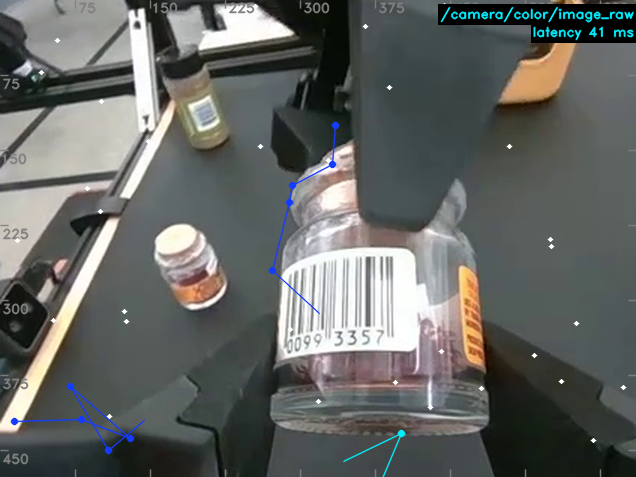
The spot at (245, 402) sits 6.5 cm from the camera.
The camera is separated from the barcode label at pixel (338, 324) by 8.1 cm.
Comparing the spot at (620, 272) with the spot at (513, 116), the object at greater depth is the spot at (513, 116).
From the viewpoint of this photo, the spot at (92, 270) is 44.1 cm away.
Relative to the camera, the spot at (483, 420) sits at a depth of 8.6 cm.
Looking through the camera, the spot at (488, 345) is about 9.0 cm away.
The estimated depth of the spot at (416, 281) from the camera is 8.3 cm.
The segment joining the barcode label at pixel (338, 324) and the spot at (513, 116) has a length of 47.6 cm.
